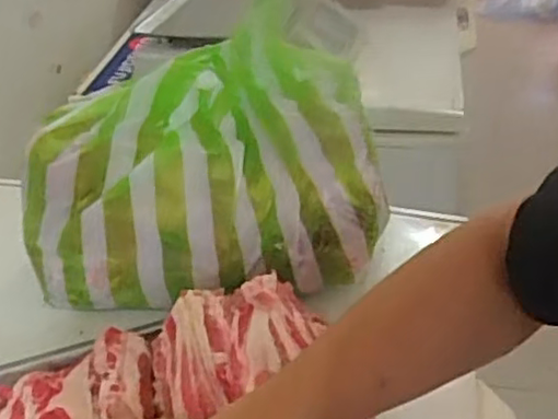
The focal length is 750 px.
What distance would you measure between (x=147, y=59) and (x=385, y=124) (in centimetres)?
40.0

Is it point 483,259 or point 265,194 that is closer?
point 483,259

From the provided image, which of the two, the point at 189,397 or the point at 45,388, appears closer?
the point at 189,397

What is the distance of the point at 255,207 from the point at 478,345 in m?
0.283

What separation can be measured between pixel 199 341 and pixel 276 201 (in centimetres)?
19.2

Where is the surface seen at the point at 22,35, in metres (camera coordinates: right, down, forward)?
(-0.435, -0.296, 1.221)

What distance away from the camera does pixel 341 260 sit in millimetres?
760

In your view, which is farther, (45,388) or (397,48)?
(397,48)

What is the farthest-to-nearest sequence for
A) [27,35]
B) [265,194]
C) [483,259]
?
[27,35]
[265,194]
[483,259]

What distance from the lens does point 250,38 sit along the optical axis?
827mm

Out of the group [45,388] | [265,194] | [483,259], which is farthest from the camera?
[265,194]

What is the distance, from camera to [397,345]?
1.680 ft

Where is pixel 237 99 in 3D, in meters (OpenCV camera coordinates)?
(-0.044, -0.117, 0.783)

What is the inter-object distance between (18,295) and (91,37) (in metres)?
0.672

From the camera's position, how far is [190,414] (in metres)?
0.562

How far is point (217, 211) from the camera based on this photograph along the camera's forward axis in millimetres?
746

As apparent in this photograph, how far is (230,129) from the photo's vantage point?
29.95 inches

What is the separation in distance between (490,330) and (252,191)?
0.294 metres

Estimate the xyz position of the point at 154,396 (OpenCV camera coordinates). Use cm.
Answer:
(-10.8, 16.1, 65.1)

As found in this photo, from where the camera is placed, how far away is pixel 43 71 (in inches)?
50.65

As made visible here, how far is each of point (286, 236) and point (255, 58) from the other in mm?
204

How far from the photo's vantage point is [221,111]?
0.775 m

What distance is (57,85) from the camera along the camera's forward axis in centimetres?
132.0
